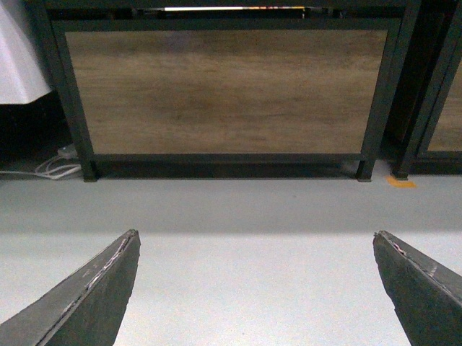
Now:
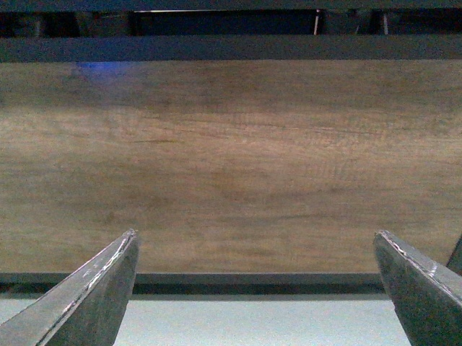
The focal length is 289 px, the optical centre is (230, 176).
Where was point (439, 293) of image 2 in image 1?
on the gripper
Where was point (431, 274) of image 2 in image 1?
on the gripper
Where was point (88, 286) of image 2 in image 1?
on the gripper
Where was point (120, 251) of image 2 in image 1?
on the gripper
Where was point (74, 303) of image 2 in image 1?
on the gripper
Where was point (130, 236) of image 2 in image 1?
on the gripper
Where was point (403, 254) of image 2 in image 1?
on the gripper
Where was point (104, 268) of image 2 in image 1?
on the gripper
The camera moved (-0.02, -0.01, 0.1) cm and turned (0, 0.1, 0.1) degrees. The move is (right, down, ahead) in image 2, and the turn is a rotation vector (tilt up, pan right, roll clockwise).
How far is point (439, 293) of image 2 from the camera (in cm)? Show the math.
Match in image 1: it moves with the camera, so can't triangulate
Depth ≈ 7.2 cm
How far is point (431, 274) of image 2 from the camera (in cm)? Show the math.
Match in image 1: it moves with the camera, so can't triangulate
Depth ≈ 7.5 cm
